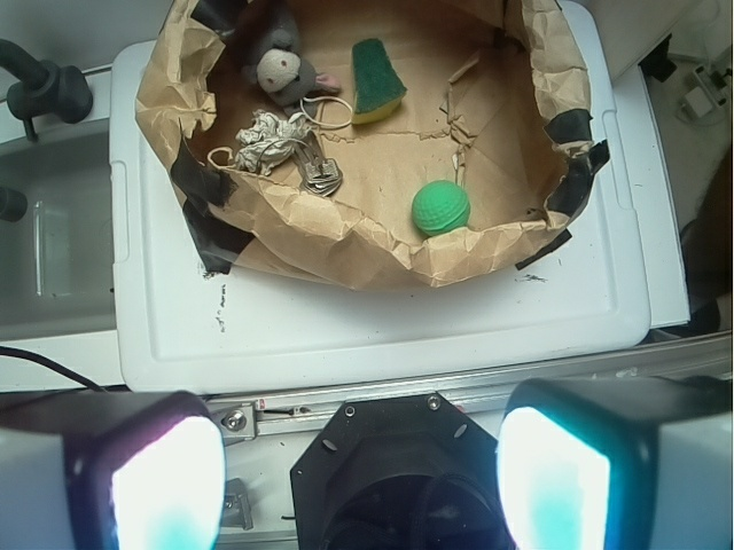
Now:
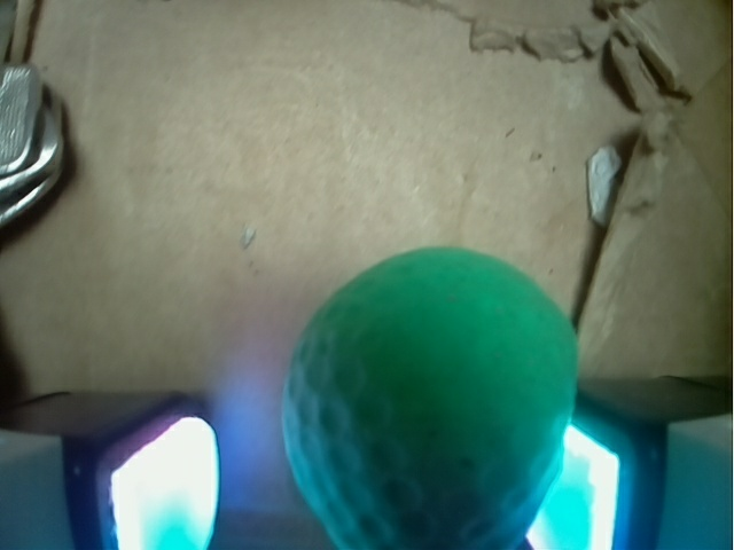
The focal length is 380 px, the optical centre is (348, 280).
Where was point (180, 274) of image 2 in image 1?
[370, 198]
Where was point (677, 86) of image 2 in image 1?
[470, 134]
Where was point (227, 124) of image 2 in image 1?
[373, 167]
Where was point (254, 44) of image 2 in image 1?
[374, 150]
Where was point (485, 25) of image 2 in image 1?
[422, 134]
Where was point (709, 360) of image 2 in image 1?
[495, 195]
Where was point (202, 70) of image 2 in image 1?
[365, 157]
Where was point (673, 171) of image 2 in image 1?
[474, 154]
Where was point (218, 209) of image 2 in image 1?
[375, 184]
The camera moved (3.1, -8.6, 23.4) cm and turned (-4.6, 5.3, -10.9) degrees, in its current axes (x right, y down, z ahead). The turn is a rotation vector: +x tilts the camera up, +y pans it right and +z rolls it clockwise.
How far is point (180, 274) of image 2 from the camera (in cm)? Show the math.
Match in image 1: (370, 198)
Lens distortion: small
Without the rotation = (370, 198) rotated by (4.6, -5.3, 10.9) degrees = (353, 168)
Disparity in x = 353 - 180 = 173 px
Pixels from centre = 353 - 348 = 5 px
Depth = (focal length * move right - pixels from centre * move ahead) / disparity = (380 * 3.1 - 5 * 23.4) / 173 = (1178 - 117) / 173 = 1061 / 173 = 6.1 cm
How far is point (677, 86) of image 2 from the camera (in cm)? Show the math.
Match in image 1: (470, 134)
Lens distortion: too large to triangulate
Estimated depth ~ 6.3 cm
